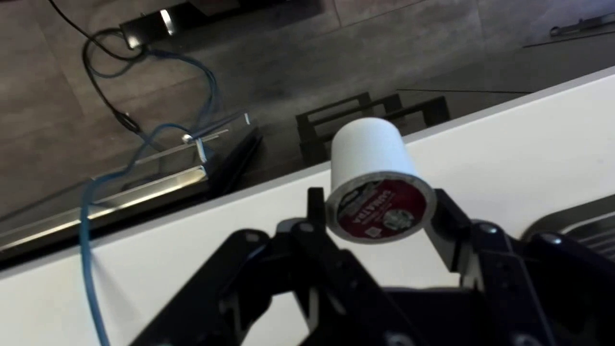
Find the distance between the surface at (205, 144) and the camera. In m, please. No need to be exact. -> 0.55 metres
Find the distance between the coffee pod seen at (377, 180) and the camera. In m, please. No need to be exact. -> 0.15 metres
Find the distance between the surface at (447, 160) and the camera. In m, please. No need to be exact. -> 0.40 metres
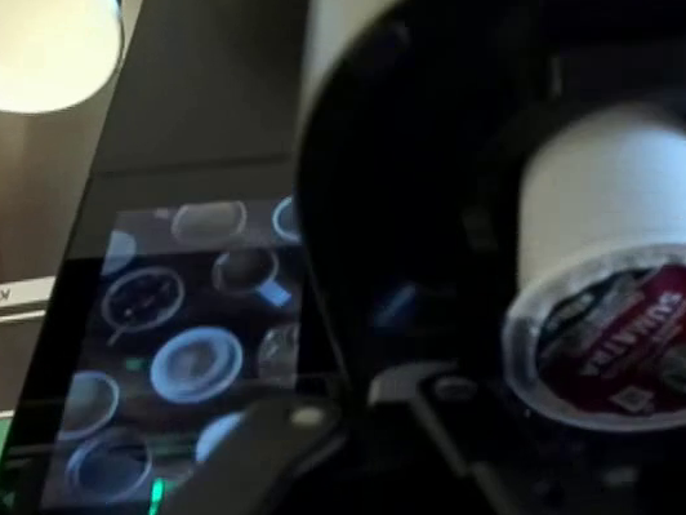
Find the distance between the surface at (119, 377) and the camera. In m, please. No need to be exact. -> 0.24 metres
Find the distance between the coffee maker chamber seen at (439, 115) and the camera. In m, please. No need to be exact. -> 0.15 metres
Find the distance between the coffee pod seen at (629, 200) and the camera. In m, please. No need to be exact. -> 0.13 metres
